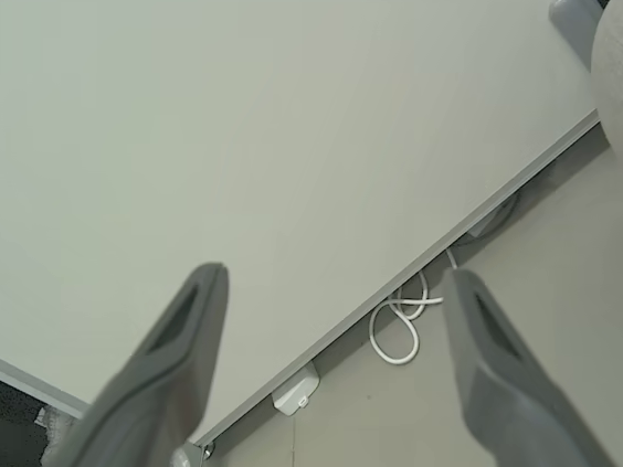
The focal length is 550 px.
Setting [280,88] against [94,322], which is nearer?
[280,88]

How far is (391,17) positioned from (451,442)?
0.532 metres

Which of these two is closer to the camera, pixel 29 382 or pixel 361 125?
pixel 361 125

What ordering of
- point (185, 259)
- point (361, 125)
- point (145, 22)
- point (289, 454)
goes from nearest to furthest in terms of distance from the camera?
1. point (145, 22)
2. point (361, 125)
3. point (185, 259)
4. point (289, 454)

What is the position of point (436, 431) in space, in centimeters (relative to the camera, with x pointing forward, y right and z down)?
(70.0, 16.5, 26.3)

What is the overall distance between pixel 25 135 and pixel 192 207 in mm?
223

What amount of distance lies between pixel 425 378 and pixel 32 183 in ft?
1.982

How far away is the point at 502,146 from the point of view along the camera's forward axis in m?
0.742

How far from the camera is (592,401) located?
1.838ft

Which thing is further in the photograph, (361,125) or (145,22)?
(361,125)

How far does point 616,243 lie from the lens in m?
0.657

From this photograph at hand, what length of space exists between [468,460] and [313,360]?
435 mm

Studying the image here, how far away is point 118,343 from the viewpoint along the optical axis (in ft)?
2.891

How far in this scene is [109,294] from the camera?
0.834 metres

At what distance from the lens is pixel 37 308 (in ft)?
2.754

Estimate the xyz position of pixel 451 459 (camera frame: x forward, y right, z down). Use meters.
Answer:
(0.656, 0.173, 0.283)

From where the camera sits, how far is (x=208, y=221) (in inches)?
30.60

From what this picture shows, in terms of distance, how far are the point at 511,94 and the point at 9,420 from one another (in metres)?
2.006

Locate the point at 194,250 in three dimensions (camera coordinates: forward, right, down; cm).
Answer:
(79.9, -17.1, 2.5)

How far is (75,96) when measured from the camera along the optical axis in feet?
2.223

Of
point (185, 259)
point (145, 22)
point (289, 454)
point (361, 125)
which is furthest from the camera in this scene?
point (289, 454)

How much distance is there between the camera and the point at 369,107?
0.705 metres

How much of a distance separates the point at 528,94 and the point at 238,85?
37.8 centimetres
